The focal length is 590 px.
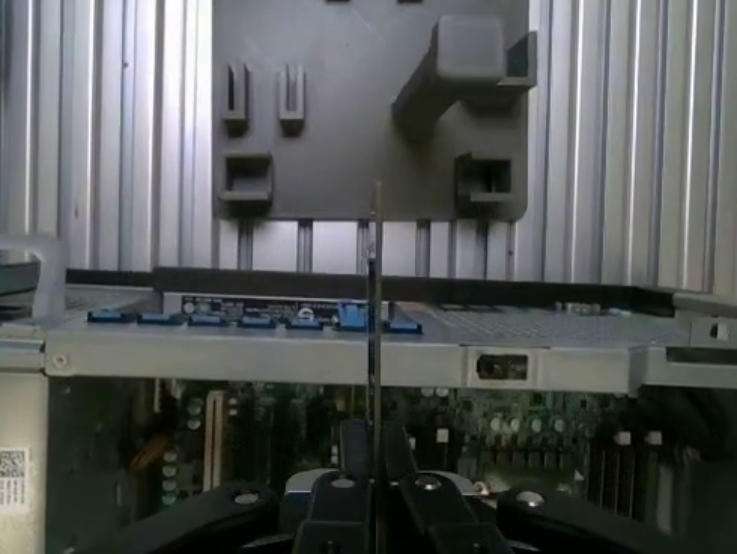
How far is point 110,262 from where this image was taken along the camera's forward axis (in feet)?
1.24

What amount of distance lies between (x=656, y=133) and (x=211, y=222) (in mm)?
309

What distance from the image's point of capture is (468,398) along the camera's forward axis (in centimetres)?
38.8

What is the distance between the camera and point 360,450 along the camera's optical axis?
0.13 metres

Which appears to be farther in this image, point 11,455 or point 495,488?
point 495,488

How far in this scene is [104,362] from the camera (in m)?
0.21

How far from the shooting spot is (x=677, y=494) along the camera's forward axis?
0.39m

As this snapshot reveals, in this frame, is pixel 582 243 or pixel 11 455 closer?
pixel 11 455

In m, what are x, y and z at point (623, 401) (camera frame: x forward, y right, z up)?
(0.399, 0.165, -0.081)

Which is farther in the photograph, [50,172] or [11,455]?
[50,172]

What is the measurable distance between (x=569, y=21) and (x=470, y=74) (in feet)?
0.65

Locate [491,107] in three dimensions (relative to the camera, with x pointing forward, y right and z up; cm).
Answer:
(39.2, 8.0, 11.2)

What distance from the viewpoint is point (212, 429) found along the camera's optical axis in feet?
1.18

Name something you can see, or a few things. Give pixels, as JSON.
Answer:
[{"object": "ram", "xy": [376, 312]}]

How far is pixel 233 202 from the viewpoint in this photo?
37.9cm

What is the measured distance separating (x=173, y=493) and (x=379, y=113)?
27.5 cm

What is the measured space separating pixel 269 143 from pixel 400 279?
0.12 metres

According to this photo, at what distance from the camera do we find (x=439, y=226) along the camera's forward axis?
401 mm
